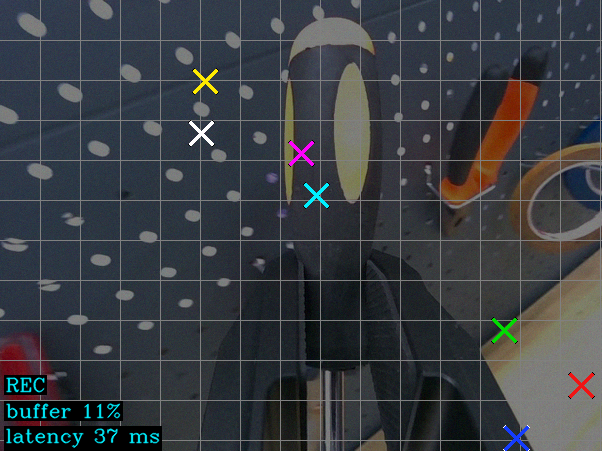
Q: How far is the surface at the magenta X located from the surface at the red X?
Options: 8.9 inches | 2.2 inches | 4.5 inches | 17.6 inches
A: 17.6 inches
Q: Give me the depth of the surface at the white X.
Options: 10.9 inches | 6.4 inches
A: 6.4 inches
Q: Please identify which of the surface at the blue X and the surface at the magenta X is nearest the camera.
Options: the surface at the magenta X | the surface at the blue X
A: the surface at the blue X
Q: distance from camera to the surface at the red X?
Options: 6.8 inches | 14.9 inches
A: 14.9 inches
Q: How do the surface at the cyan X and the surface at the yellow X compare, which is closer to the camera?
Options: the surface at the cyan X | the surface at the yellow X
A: the surface at the cyan X
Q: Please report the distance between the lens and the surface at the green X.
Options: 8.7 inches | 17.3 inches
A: 17.3 inches
